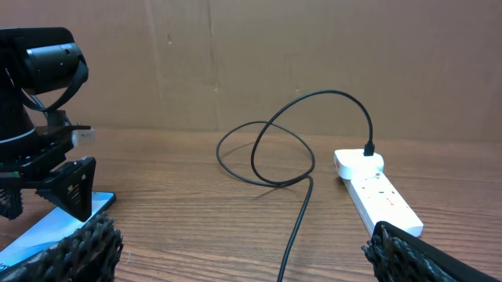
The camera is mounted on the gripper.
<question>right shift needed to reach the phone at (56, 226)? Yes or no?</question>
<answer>no</answer>
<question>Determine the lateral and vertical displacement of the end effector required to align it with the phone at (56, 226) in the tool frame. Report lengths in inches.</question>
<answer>left: 10.4; down: 7.1</answer>
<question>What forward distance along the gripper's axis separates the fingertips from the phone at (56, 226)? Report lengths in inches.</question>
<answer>7.5</answer>
